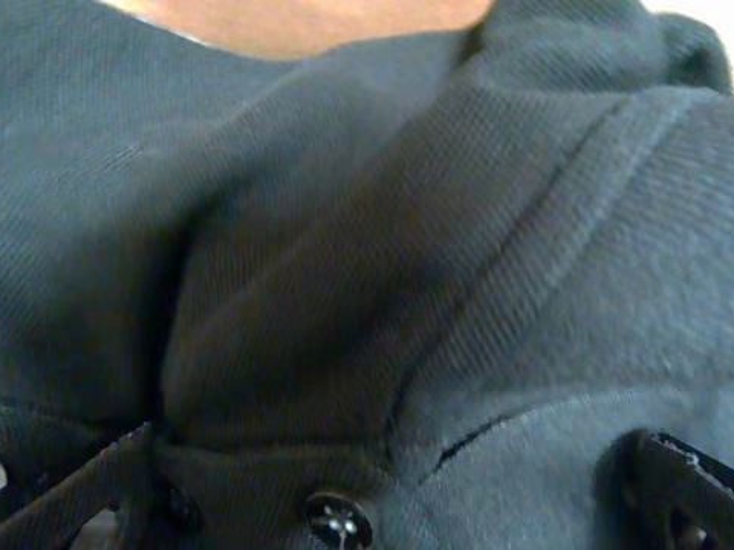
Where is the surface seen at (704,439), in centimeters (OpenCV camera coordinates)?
(5.5, 2.7, 7.6)

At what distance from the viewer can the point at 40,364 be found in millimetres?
95

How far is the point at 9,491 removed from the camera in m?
0.07

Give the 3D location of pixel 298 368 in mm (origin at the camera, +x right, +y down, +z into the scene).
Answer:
(-11, 15, 82)

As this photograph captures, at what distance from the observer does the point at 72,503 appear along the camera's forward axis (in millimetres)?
73

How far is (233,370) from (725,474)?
77mm

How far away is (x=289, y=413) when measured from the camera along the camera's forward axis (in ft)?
0.27

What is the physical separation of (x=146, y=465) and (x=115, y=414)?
0.46 inches

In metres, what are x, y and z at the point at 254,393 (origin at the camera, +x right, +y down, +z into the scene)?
(-0.019, 0.020, 0.084)

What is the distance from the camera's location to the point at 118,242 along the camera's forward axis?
9.3 centimetres

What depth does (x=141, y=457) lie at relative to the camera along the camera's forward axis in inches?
3.50

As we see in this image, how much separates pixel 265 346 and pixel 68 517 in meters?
0.04

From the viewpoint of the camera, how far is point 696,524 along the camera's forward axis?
0.07m

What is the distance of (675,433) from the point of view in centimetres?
7.7

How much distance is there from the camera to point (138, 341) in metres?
0.09
